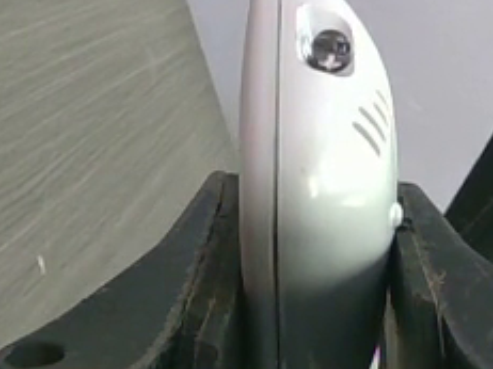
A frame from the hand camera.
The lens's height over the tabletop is 21.1 cm.
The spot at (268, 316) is 18.1 cm above the tabletop.
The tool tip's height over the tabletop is 18.1 cm.
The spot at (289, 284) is 18.5 cm above the tabletop.
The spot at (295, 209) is 18.8 cm above the tabletop.
